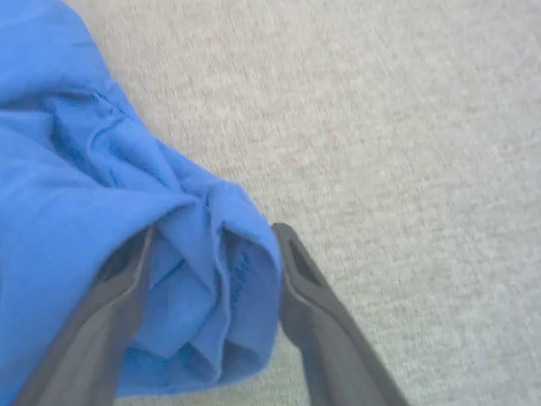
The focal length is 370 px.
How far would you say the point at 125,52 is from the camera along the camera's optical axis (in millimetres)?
175

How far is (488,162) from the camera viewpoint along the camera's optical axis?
16.0 centimetres

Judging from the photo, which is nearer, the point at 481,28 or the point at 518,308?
the point at 518,308

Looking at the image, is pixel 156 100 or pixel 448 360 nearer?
pixel 448 360

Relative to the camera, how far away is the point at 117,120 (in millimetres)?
130

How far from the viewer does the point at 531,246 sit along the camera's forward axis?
0.489 ft

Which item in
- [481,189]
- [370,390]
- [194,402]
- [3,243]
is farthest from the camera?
[481,189]

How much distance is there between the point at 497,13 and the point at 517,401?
0.166 m

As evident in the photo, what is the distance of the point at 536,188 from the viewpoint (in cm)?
15.7

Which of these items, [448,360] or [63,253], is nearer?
[63,253]

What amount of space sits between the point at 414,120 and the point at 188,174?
9.9 cm

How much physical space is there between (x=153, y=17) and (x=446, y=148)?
0.501 feet

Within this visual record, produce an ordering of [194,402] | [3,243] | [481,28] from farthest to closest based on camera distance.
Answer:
[481,28] → [194,402] → [3,243]

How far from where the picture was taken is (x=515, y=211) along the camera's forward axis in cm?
15.4

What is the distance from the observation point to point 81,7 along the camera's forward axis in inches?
7.47

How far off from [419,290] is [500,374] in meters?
0.035

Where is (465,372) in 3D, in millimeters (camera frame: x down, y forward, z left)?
(55, 133, -62)

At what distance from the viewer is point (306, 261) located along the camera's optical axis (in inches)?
3.69

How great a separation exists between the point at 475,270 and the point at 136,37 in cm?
18.0

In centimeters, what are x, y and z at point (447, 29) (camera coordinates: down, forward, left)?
(-8.0, 18.6, -8.1)

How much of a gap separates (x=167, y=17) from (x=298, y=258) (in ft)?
0.509

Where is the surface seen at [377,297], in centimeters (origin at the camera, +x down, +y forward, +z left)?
(3.3, 13.8, -3.6)

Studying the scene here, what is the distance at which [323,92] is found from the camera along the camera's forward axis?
0.168m
